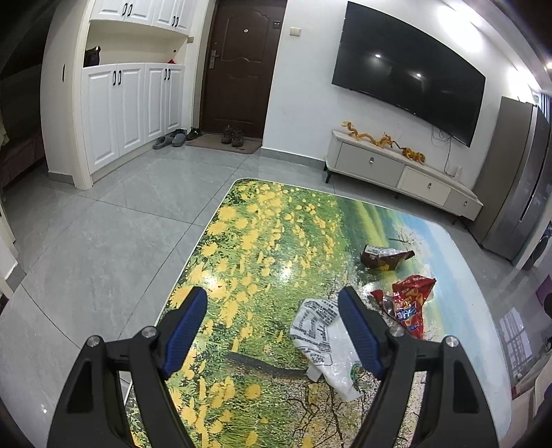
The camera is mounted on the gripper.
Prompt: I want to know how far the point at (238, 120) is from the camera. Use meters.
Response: 2.313 meters.

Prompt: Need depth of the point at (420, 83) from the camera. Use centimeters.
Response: 116.1 centimeters.

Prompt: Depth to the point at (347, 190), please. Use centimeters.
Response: 168.1 centimeters.

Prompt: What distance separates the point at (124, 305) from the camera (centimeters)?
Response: 62.1 centimeters.

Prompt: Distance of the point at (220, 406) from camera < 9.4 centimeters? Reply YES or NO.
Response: NO.

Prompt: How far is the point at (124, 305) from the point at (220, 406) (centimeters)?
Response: 71.9 centimeters.

